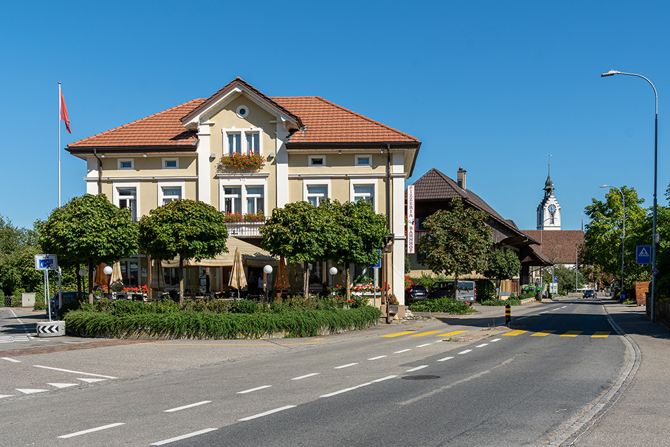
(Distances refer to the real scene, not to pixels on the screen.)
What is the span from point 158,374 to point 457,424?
820 cm

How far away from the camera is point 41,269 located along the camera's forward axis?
72.0 feet

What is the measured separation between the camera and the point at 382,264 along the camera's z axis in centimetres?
3169

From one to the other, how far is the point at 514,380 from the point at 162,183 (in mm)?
24479

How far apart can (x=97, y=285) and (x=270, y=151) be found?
1067 centimetres

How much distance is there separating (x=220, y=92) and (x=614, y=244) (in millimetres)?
49623

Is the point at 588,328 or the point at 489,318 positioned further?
the point at 489,318

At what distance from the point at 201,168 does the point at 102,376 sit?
63.9 feet

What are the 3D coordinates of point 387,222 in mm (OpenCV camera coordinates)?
(2675, -34, 31438)

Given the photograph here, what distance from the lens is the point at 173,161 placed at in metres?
32.5

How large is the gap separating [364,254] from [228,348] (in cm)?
1042

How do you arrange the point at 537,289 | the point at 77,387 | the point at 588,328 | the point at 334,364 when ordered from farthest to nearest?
the point at 537,289
the point at 588,328
the point at 334,364
the point at 77,387

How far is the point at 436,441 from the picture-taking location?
732 cm

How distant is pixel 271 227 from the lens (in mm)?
24781

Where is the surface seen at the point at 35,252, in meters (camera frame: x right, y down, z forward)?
(-22.71, 2.24, 46.94)

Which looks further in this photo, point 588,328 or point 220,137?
point 220,137

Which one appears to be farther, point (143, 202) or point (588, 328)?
point (143, 202)

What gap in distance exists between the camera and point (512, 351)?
677 inches

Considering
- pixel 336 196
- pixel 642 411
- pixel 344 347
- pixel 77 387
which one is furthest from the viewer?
pixel 336 196

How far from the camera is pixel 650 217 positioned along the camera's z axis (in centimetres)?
4678

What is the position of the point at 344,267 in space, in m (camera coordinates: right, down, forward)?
(0.47, 2.12, 29.66)

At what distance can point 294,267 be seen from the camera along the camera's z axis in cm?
3188

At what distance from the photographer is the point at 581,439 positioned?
736 cm
